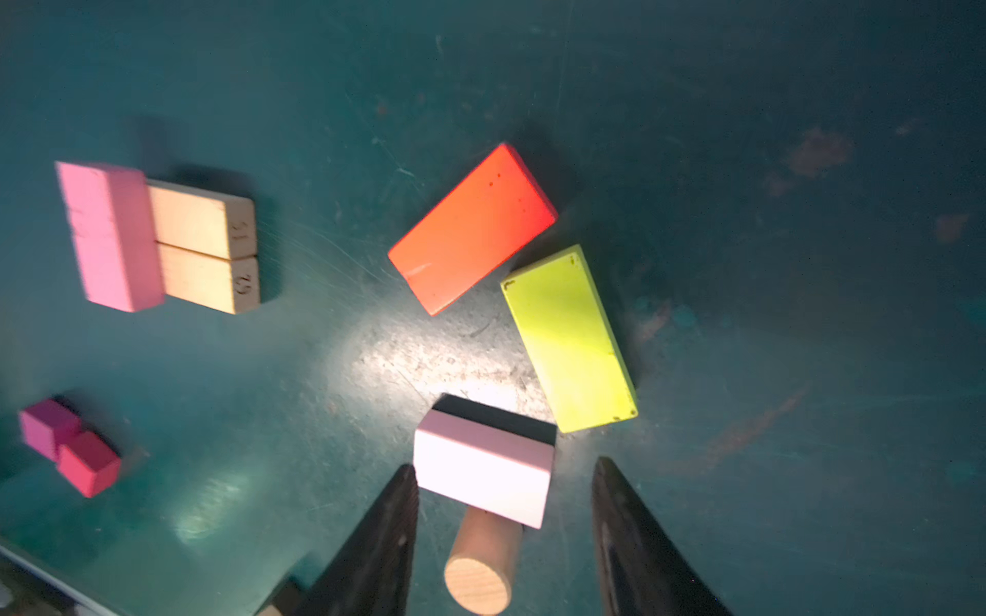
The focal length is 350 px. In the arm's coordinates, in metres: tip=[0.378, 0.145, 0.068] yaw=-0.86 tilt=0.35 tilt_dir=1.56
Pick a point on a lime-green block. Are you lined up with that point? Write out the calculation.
Lime-green block: at (570, 342)
Where the gripper would land: (526, 377)
Offset right in the image ≈ 0.019 m
Offset up in the image ≈ 0.023 m
Image right, in the arm's axes = (cos(yaw), sin(yaw)) = (cos(-0.86), sin(-0.86)) = (0.652, -0.758)
Image up, in the arm's axes = (-sin(yaw), cos(yaw)) = (0.758, 0.652)
Move = offset right × image right + offset up × image up = 0.019 × (0.652, -0.758) + 0.023 × (0.758, 0.652) = (0.030, 0.001) m
Target = tip + move = (0.378, 0.145) + (0.030, 0.001) = (0.408, 0.146) m
Length of the move = √(0.030² + 0.001²) = 0.030 m
Lined up (within 0.02 m)? 0.030 ≥ 0.02, so no
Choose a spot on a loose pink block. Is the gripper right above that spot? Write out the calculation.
Loose pink block: at (483, 468)
Where the gripper would land: (526, 377)
Offset right in the image ≈ -0.015 m
Offset up in the image ≈ -0.034 m
Image right, in the arm's axes = (cos(yaw), sin(yaw)) = (cos(-0.86), sin(-0.86)) = (0.652, -0.758)
Image up, in the arm's axes = (-sin(yaw), cos(yaw)) = (0.758, 0.652)
Move = offset right × image right + offset up × image up = -0.015 × (0.652, -0.758) + (-0.034) × (0.758, 0.652) = (-0.036, -0.011) m
Target = tip + move = (0.378, 0.145) + (-0.036, -0.011) = (0.342, 0.134) m
Length of the move = √((-0.036)² + (-0.011)²) = 0.038 m
Lined up (within 0.02 m)? 0.038 ≥ 0.02, so no
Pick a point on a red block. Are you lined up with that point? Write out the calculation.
Red block: at (473, 229)
Where the gripper would land: (526, 377)
Offset right in the image ≈ -0.017 m
Offset up in the image ≈ 0.060 m
Image right, in the arm's axes = (cos(yaw), sin(yaw)) = (cos(-0.86), sin(-0.86)) = (0.652, -0.758)
Image up, in the arm's axes = (-sin(yaw), cos(yaw)) = (0.758, 0.652)
Move = offset right × image right + offset up × image up = -0.017 × (0.652, -0.758) + 0.060 × (0.758, 0.652) = (0.034, 0.052) m
Target = tip + move = (0.378, 0.145) + (0.034, 0.052) = (0.412, 0.197) m
Length of the move = √(0.034² + 0.052²) = 0.062 m
Lined up (within 0.02 m)? 0.062 ≥ 0.02, so no
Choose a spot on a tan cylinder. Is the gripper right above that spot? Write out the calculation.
Tan cylinder: at (480, 570)
Where the gripper would land: (526, 377)
Offset right in the image ≈ -0.013 m
Offset up in the image ≈ -0.069 m
Image right, in the arm's axes = (cos(yaw), sin(yaw)) = (cos(-0.86), sin(-0.86)) = (0.652, -0.758)
Image up, in the arm's axes = (-sin(yaw), cos(yaw)) = (0.758, 0.652)
Move = offset right × image right + offset up × image up = -0.013 × (0.652, -0.758) + (-0.069) × (0.758, 0.652) = (-0.061, -0.035) m
Target = tip + move = (0.378, 0.145) + (-0.061, -0.035) = (0.317, 0.110) m
Length of the move = √((-0.061)² + (-0.035)²) = 0.070 m
Lined up (within 0.02 m)? 0.070 ≥ 0.02, so no
